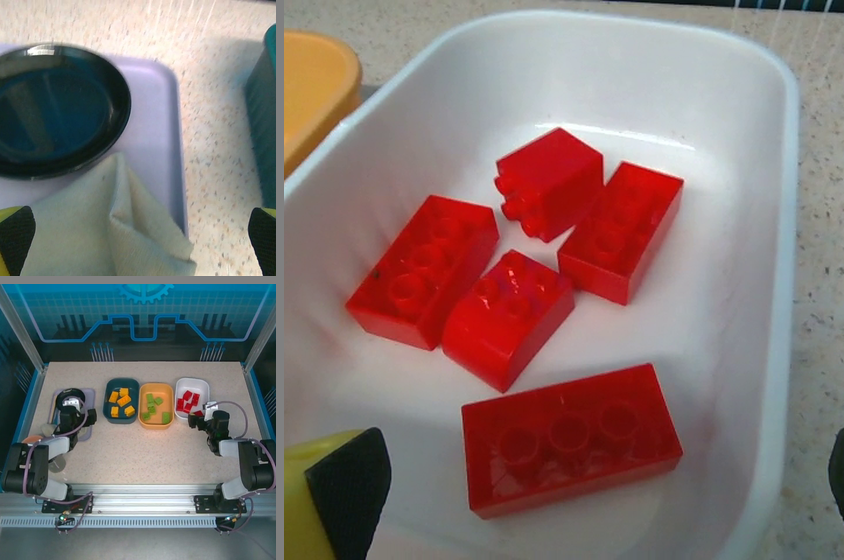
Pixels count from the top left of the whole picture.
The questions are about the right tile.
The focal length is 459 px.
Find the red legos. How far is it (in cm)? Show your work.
Position in the image: (566, 438)
Edge pixels: (467, 464), (670, 417)
Size in pixels = √((670 - 467)² + (464 - 417)²) = 208 px
Physical size ≈ 6.3 cm
Distance from the camera = focal length × physical size / size in pixels = 459 × 6.3 / 208 = 13.9 cm
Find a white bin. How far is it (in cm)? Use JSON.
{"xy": [612, 82], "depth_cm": 22.8}
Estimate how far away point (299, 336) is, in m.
0.153
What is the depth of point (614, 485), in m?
0.146
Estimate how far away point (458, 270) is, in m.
0.179
